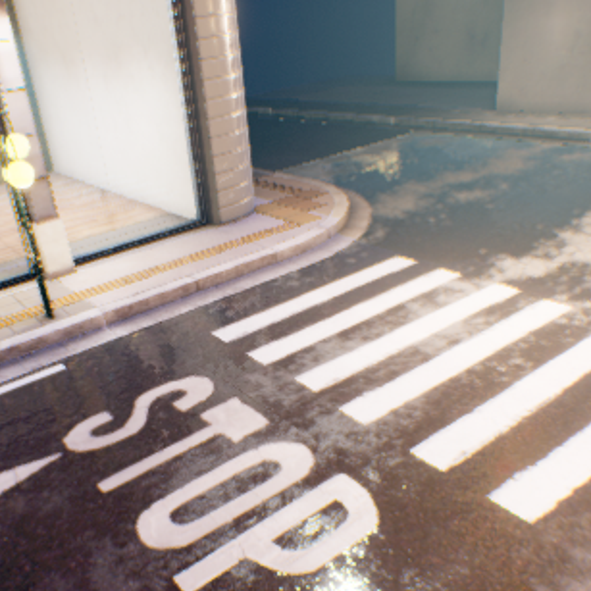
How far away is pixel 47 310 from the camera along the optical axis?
24.2ft

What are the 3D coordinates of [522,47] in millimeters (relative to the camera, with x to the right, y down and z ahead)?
(5434, -6010, 16435)

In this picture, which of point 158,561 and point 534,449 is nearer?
point 158,561

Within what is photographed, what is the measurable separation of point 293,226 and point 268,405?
471cm

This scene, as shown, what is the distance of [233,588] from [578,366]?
3.96 m

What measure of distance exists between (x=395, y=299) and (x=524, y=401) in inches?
95.2

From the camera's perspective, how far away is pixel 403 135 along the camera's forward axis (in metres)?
16.8

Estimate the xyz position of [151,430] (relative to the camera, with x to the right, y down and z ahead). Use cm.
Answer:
(-135, 126, 550)

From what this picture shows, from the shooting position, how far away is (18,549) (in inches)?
166

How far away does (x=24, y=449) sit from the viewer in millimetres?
5317

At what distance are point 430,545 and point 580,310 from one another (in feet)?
13.1

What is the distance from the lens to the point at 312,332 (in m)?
7.08

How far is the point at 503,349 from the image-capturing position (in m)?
6.48

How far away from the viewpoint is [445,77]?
2369 cm

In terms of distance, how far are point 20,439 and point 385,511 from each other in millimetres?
3397

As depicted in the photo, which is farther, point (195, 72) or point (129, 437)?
point (195, 72)

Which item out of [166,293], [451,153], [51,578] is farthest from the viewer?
[451,153]

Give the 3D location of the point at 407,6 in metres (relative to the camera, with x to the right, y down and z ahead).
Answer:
(3.88, -10.42, 24.03)

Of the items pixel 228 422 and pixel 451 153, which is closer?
pixel 228 422

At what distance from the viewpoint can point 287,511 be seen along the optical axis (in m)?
4.49

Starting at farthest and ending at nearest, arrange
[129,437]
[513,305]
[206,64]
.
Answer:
[206,64]
[513,305]
[129,437]

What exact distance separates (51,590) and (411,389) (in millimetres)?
3556

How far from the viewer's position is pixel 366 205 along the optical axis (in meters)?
11.4
